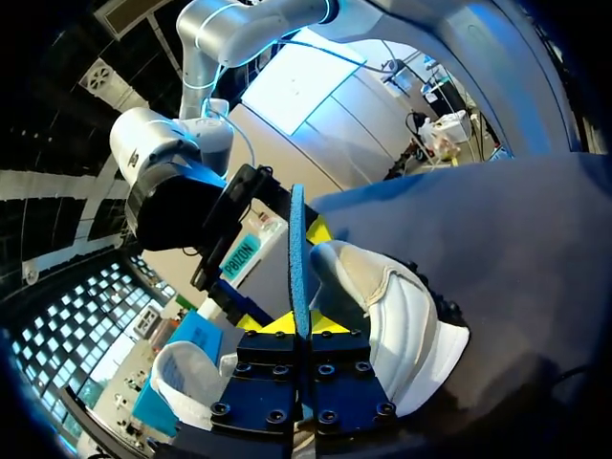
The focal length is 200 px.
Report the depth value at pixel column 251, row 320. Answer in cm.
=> Depth: 16.3 cm.
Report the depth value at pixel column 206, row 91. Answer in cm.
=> Depth: 39.1 cm.
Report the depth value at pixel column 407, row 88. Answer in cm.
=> Depth: 179.0 cm.
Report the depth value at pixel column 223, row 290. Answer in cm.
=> Depth: 17.4 cm.
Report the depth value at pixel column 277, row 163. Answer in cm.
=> Depth: 199.2 cm.
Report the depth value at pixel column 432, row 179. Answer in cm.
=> Depth: 26.7 cm.
